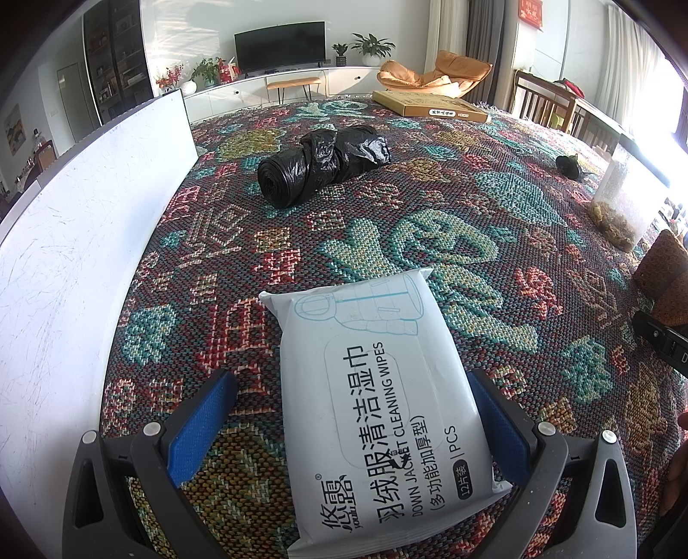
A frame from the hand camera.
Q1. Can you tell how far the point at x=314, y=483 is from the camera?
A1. 6.5 centimeters

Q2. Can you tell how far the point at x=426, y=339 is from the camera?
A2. 9.3 centimeters

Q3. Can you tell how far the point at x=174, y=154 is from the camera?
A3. 20.2 centimeters

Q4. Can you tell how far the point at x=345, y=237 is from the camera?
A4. 16.6 centimeters

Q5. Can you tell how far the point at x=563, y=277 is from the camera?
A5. 14.9 centimeters

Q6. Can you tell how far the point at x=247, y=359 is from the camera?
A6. 11.6 centimeters

